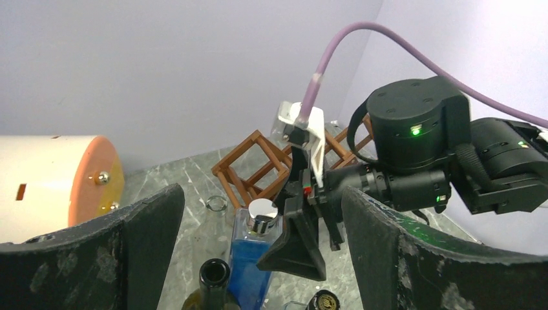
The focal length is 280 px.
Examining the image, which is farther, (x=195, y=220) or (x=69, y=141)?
(x=195, y=220)

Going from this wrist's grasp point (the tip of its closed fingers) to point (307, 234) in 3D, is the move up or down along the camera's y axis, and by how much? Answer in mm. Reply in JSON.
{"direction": "down", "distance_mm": 51}

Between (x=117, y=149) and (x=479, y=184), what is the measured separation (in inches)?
27.75

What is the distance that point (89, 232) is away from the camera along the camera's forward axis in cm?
8.1

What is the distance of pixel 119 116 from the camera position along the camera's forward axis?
0.625 metres

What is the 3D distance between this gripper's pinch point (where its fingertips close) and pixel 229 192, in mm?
383

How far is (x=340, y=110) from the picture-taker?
1.103 metres

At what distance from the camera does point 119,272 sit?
0.088 metres

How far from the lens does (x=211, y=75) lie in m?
0.693

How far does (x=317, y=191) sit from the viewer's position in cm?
25.6

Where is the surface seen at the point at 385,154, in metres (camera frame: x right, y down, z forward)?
(0.097, -0.002, 0.240)

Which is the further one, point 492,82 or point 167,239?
point 492,82

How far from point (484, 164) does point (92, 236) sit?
0.282m

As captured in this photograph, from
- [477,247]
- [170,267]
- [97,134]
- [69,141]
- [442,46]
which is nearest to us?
[477,247]

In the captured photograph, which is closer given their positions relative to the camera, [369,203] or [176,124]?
[369,203]

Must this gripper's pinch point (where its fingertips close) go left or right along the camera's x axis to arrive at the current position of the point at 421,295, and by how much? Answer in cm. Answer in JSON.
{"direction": "right", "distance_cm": 4.3}

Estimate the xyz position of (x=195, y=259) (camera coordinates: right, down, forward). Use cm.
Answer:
(-16.1, 21.3, 57.5)

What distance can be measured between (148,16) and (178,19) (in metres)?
0.060

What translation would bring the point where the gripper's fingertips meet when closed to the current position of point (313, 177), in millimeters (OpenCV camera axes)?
(44, 2, 114)

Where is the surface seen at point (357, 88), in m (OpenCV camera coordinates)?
(0.309, -0.251, 1.027)

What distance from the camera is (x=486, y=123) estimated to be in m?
0.261

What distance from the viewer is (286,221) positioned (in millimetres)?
239

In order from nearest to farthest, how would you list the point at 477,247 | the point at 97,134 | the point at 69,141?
the point at 477,247 < the point at 69,141 < the point at 97,134

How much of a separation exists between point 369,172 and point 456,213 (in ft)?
2.446

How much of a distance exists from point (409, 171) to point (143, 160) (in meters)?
0.671

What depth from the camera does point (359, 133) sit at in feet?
3.493

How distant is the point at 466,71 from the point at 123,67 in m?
0.832
